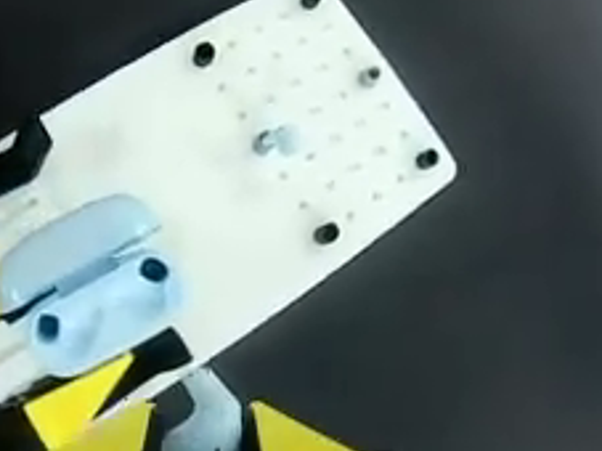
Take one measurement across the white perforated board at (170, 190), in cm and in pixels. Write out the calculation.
Physical size ≈ 15.9 cm
Edges: (101, 81), (256, 325)
Apparent size = sqrt((256 - 101)^2 + (325 - 81)^2) = 289 px
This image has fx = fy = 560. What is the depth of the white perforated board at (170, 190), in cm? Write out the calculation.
Depth = focal length * physical size / apparent size = 560 * 15.9 / 289 = 30.8 cm
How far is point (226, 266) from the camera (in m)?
0.30
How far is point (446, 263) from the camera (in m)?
0.32
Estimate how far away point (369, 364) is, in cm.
30.3
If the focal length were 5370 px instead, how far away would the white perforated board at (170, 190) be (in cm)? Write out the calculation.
Depth = focal length * physical size / apparent size = 5370 * 15.9 / 289 = 295.4 cm
